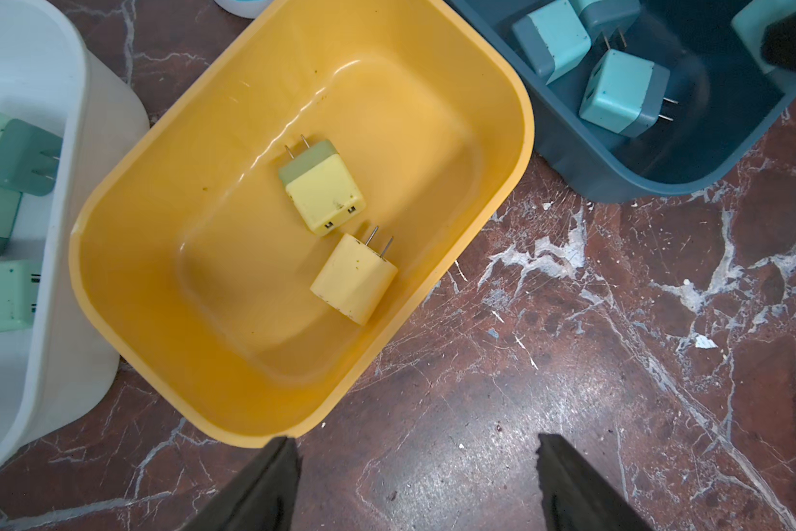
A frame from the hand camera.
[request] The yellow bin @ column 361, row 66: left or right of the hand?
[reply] Left
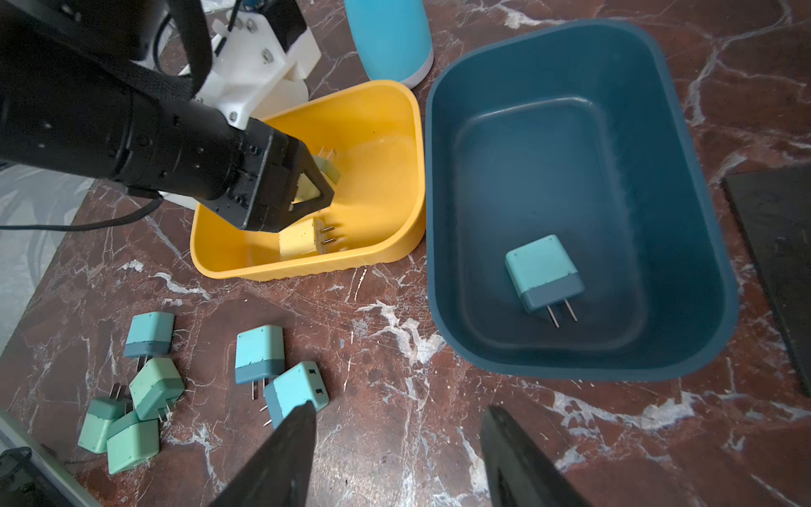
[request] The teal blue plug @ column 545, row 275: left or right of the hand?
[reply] Right
